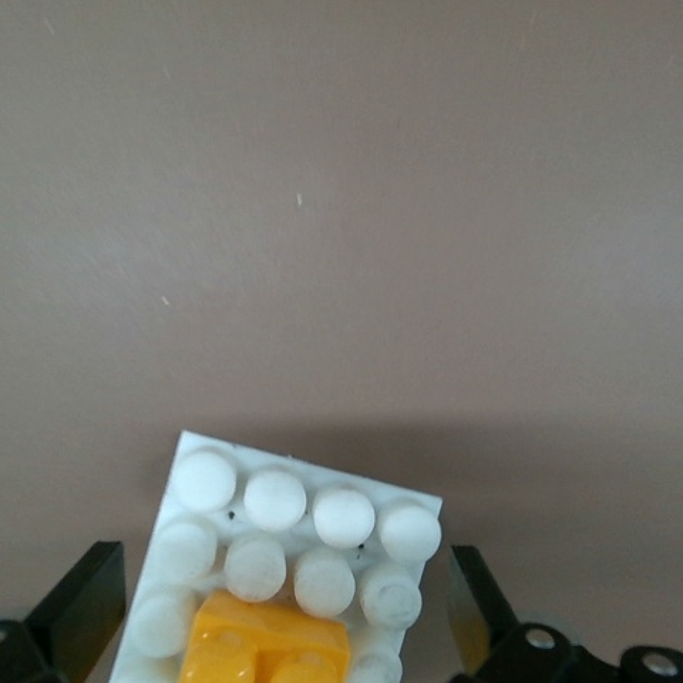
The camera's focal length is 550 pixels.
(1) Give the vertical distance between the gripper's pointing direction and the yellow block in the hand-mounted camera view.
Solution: Roughly 5.6 centimetres down.
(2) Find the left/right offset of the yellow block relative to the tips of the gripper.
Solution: 2.2 centimetres to the left or so.
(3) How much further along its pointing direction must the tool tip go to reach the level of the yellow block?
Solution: Roughly 4.5 centimetres ahead of the tips.
